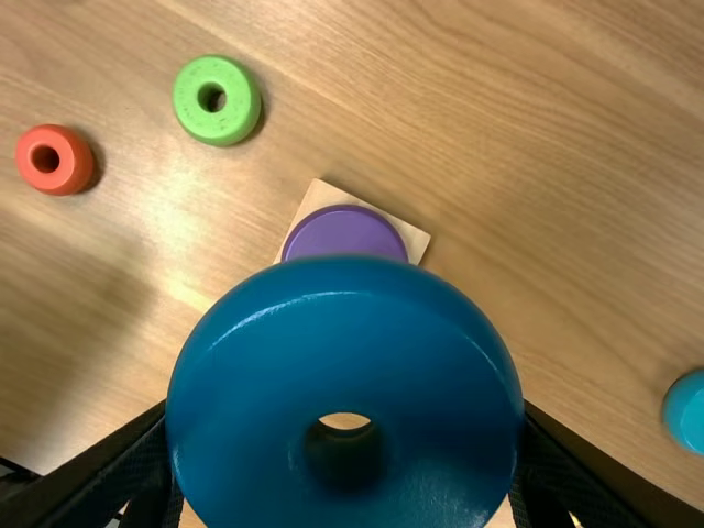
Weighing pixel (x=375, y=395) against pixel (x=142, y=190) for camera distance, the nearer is pixel (x=375, y=395).
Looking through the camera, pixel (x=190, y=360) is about 2.9 in away.
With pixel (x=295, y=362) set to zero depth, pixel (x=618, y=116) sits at 8.1 in.
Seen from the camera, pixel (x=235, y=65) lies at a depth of 10.0 in.
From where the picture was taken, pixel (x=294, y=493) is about 3.1 in away.
